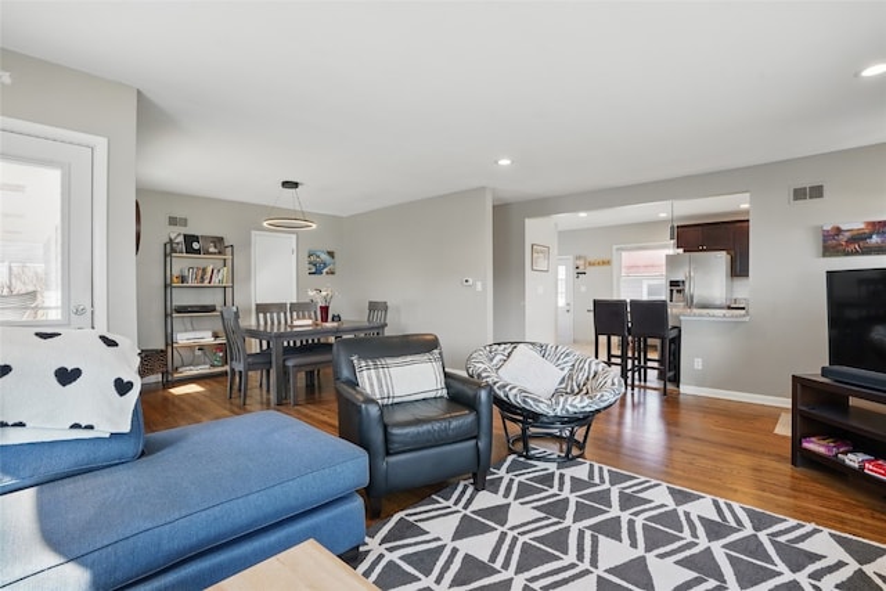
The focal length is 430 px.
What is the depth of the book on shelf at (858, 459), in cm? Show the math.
Opposite edges: (837, 455), (875, 458)
True span ≈ 22.1 cm
Apparent span = √((875 - 837)² + (458 - 455)²) = 38 px
Depth = focal length × true span / apparent span = 430 × 22.1 / 38 = 250.1 cm
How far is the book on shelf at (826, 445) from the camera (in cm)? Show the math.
Opposite edges: (801, 439), (850, 451)
True span ≈ 31.2 cm
Apparent span = √((850 - 801)² + (451 - 439)²) = 50 px
Depth = focal length × true span / apparent span = 430 × 31.2 / 50 = 268.3 cm
